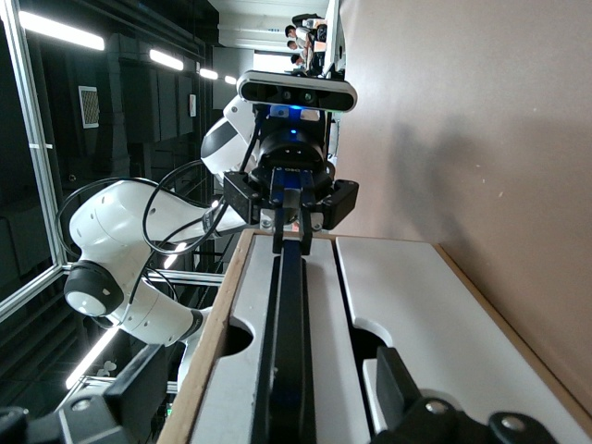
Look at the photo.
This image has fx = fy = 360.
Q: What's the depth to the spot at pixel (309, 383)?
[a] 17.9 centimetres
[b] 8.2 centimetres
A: a
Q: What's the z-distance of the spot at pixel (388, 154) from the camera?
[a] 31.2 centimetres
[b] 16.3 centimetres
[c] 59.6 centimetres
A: c
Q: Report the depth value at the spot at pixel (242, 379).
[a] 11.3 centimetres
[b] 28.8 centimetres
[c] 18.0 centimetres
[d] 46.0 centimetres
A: c
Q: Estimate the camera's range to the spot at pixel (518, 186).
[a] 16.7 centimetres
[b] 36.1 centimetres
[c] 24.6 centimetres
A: c
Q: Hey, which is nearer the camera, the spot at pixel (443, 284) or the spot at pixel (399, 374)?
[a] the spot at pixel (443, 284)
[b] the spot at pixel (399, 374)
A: b
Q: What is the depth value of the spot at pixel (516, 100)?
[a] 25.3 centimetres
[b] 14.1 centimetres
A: a
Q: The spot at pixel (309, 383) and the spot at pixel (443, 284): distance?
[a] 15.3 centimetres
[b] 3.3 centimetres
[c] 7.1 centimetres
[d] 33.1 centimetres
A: a
